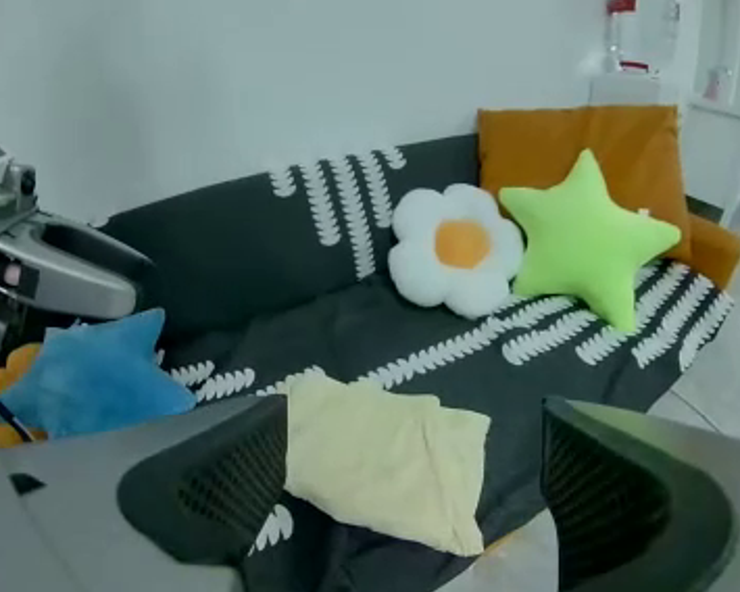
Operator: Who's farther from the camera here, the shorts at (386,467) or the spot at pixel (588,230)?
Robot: spot at pixel (588,230)
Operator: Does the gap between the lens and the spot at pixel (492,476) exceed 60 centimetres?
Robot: no
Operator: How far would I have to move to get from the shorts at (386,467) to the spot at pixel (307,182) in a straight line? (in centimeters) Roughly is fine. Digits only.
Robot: 54
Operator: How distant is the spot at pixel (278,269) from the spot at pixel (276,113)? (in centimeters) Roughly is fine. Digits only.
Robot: 33
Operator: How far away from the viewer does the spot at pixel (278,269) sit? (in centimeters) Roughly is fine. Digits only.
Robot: 66
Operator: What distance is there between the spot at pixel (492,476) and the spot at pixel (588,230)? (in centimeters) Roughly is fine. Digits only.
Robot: 45
